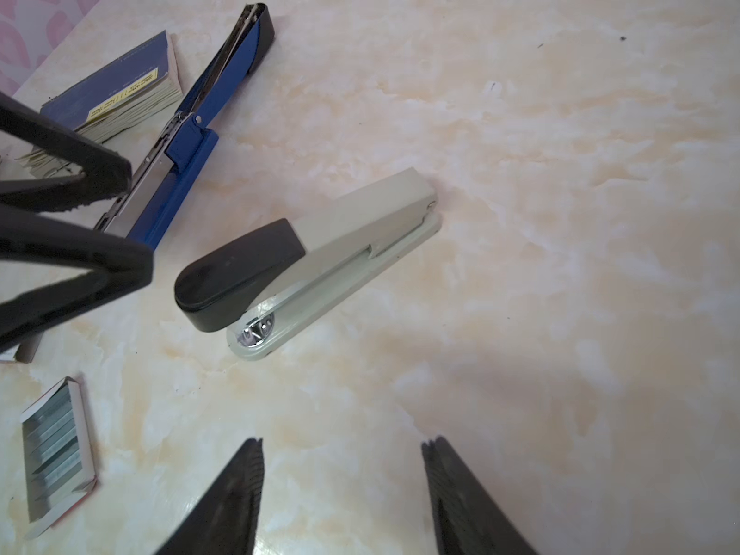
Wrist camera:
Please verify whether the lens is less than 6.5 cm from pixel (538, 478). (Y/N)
N
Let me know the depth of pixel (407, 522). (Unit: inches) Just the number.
5.9
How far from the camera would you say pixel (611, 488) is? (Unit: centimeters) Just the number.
14.3
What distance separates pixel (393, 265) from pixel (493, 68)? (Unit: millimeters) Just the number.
169
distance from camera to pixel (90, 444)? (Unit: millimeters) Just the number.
189
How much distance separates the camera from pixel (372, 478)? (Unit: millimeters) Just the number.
158
